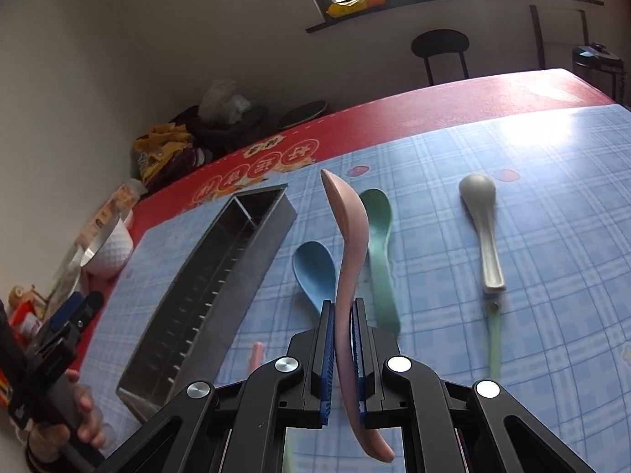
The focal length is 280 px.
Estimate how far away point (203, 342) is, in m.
0.202
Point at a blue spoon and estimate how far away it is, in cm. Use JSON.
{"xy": [315, 270], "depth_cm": 24.2}
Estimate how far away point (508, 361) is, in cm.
14.3
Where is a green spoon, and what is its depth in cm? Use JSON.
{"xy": [375, 200], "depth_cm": 26.7}
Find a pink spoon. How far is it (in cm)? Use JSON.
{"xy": [347, 209], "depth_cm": 12.8}
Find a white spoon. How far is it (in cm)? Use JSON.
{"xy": [477, 188], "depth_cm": 23.0}
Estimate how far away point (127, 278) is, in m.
0.422
